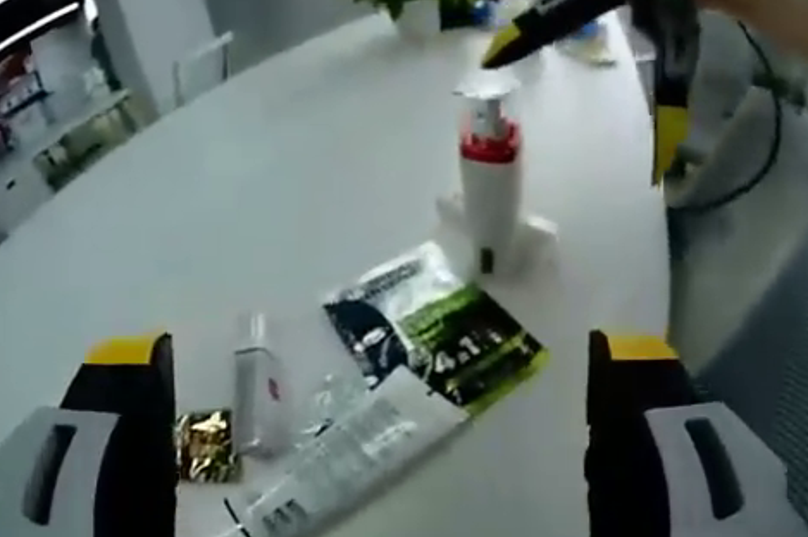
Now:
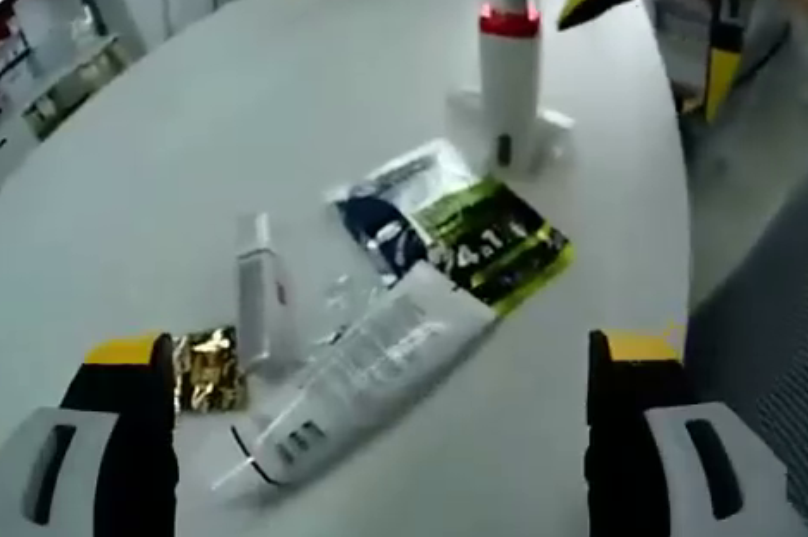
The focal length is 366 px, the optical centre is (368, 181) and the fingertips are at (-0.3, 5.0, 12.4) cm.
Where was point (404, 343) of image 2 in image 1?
[379, 441]
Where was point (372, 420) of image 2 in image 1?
[350, 502]
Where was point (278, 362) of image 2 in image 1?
[267, 449]
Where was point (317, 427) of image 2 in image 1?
[299, 506]
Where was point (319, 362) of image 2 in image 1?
[305, 450]
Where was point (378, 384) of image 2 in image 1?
[355, 474]
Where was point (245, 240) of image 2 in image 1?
[242, 336]
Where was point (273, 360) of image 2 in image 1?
[262, 447]
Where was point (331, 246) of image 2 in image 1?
[321, 346]
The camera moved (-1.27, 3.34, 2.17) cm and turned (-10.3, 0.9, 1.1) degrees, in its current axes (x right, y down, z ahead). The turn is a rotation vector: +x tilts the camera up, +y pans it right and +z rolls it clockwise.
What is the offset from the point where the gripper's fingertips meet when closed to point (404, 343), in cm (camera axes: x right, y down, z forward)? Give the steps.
In image 1: (379, 441)
Lens distortion: large, but it has little effect on this depth
Corrected for the turn = (379, 441) rotated by (10.3, -0.9, -1.1) degrees = (376, 352)
Shift in x = 376 - 404 = -28 px
Pixels from centre = 376 - 368 = 8 px
Depth = (focal length · move right - pixels from centre · move ahead) / shift = (366 · (-1.27) - 8 · 2.17) / (-28) = (-464.82 - 17.36) / (-28) = -482.18 / (-28) = 17.2 cm
Right of the camera ≈ 1.8 cm
Down from the camera ≈ 8.2 cm
From the fingertips = (right, down, depth) - fingertips = (1.8, 8.2, 17.2) - (-0.3, 5.0, 12.4) = (2.1, 3.2, 4.8) cm
Between the fingers? no
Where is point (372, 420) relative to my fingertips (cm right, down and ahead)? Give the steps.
In image 1: (350, 502)
Lens distortion: too large to triangulate
Estimated depth ≈ 16.3 cm
Right of the camera ≈ 0.2 cm
Down from the camera ≈ 12.6 cm
From the fingertips = (right, down, depth) - fingertips = (0.2, 12.6, 16.3) - (-0.3, 5.0, 12.4) = (0.5, 7.6, 3.9) cm
Between the fingers? no
